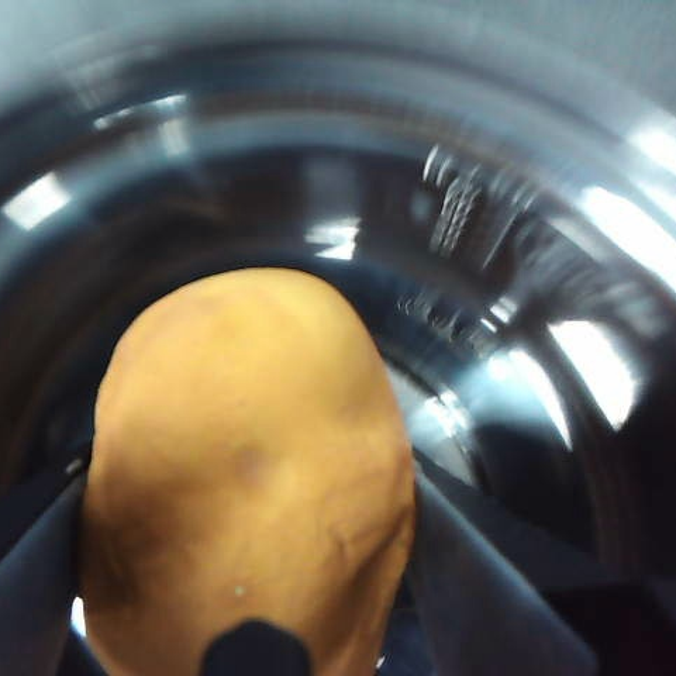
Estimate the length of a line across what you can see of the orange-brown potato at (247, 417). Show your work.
Actual size: about 5.7 cm
Edges: (247, 269), (247, 618)
Apparent size = 618 - 269 = 349 px
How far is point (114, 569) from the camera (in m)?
0.10
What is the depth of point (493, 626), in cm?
9.0
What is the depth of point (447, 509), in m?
0.10
